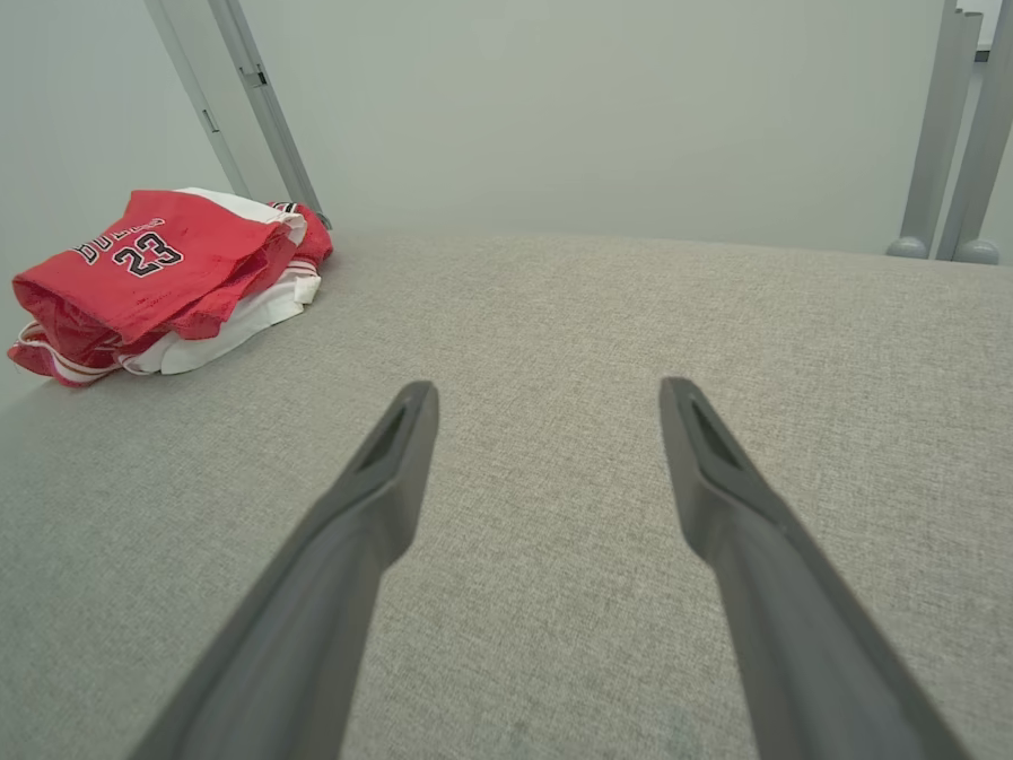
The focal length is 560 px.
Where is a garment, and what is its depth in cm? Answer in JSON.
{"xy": [199, 247], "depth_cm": 39.6}
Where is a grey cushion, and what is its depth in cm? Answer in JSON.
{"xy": [987, 417], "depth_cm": 22.9}
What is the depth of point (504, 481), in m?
0.249
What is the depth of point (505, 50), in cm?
72.6
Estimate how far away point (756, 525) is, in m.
0.076
